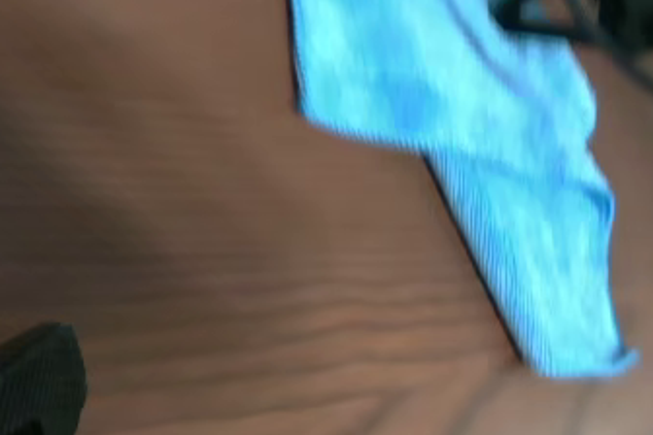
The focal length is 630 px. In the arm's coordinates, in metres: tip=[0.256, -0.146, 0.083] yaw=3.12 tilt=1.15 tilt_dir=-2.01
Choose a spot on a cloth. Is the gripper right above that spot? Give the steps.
Cloth: at (444, 88)
Where the gripper would land: (108, 411)
Error right in the image: about 0.120 m
Error up in the image: about 0.147 m
Image right, in the arm's axes = (cos(yaw), sin(yaw)) = (cos(3.12), sin(3.12)) = (-1.000, 0.022)
Image up, in the arm's axes = (-sin(yaw), cos(yaw)) = (-0.022, -1.000)
Move = error right * image right + error up * image up = 0.120 * (-1.000, 0.022) + 0.147 * (-0.022, -1.000) = (-0.123, -0.144) m
Goal = tip + move = (0.256, -0.146) + (-0.123, -0.144) = (0.133, -0.290) m
Length of the move = sqrt((-0.123)^2 + (-0.144)^2) = 0.189 m
Lined up (within 0.02 m)? 0.189 >= 0.02, so no
